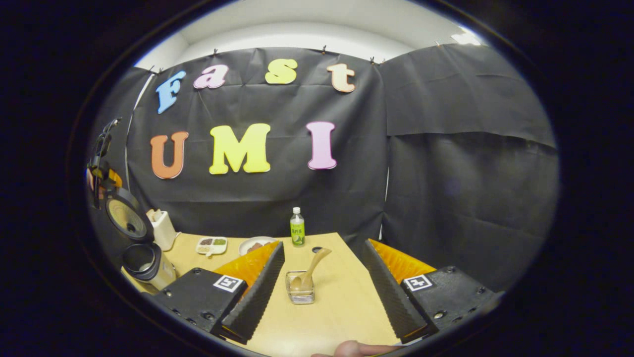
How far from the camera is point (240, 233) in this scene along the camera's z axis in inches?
32.21

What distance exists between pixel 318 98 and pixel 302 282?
108.6 cm

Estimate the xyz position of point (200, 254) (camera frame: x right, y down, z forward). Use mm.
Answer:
(-542, 376, 503)

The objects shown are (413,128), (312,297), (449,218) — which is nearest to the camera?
(312,297)

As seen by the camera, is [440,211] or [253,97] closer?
[440,211]

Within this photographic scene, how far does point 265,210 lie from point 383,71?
1540 millimetres

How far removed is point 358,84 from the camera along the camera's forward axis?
3.194 ft

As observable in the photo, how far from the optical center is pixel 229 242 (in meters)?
0.652

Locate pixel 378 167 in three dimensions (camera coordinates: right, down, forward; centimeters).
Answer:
(40.4, -10.6, 102.8)

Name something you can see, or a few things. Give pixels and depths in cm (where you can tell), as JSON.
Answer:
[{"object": "green bottle", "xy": [296, 227], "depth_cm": 65.7}, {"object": "counter", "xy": [337, 307]}, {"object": "chopstick holder", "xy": [300, 291], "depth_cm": 33.5}]

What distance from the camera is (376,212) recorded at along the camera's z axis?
3.487 feet

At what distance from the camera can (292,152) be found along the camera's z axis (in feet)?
2.917

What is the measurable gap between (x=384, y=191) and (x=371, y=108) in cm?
68.5

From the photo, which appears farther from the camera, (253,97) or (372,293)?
(253,97)

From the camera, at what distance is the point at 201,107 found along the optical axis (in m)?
0.661

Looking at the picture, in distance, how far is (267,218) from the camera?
862mm

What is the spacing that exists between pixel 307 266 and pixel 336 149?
74.0 centimetres

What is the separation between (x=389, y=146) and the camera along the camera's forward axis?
103.7 centimetres
